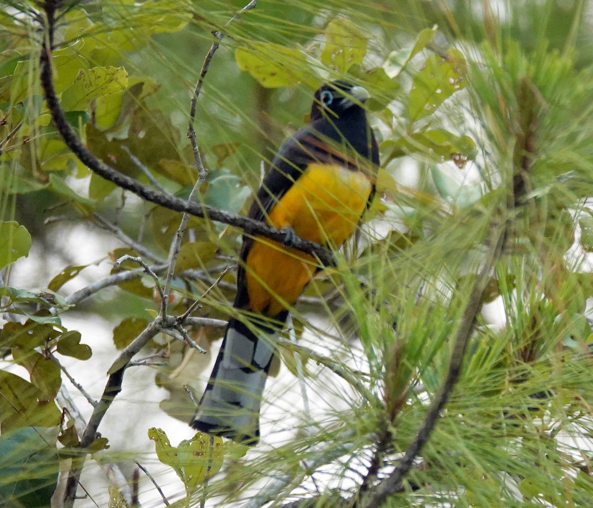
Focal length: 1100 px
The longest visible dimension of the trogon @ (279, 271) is 31.0 centimetres.
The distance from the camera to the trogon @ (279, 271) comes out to 97.9 centimetres.
